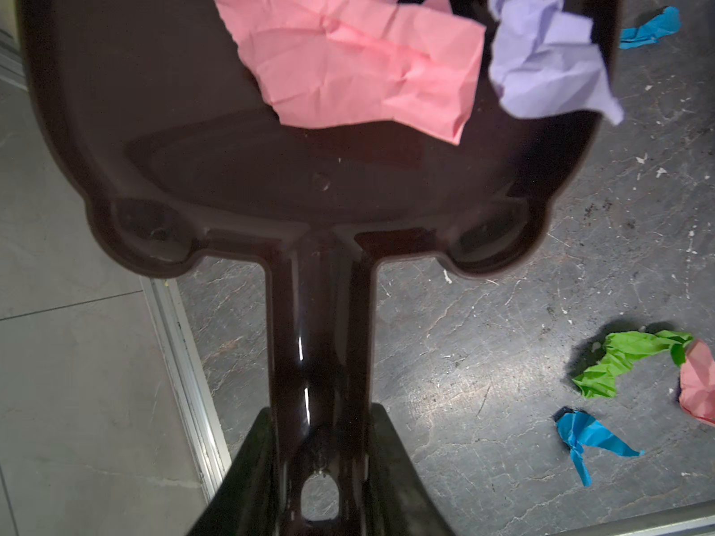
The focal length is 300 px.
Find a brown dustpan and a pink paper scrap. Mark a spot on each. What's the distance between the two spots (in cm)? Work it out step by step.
Brown dustpan: pixel (130, 155), depth ≈ 8.9 cm
Pink paper scrap: pixel (347, 62), depth ≈ 8.0 cm
Gap across the image ≈ 6.7 cm
Depth gap = 8.9 - 8.0 = 0.9 cm
Total distance = √(gap across the image² + depth gap²) = √(6.7² + 0.9²) = 6.8 cm
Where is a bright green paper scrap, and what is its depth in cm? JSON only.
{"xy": [627, 347], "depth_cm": 34.5}
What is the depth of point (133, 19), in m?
0.087
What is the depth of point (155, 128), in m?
0.091
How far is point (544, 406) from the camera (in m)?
0.362
